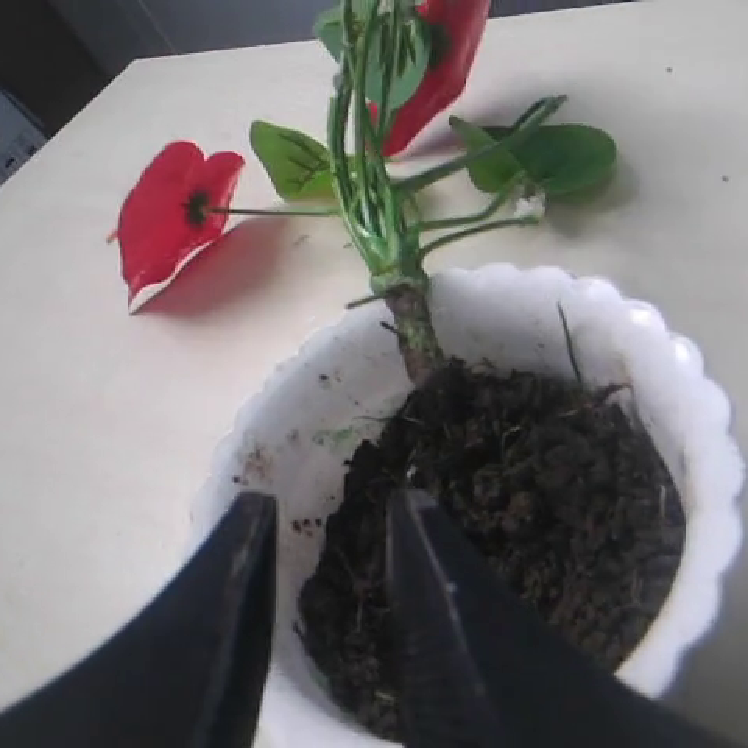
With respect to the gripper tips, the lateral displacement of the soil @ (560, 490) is 5.0 centimeters right.
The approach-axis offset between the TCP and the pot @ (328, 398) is 9.7 centimeters.
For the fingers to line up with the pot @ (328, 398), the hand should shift 0.1 centimeters left.
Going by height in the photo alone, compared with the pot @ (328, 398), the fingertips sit lower.
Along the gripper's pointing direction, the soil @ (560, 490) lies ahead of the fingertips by 4.5 centimeters.
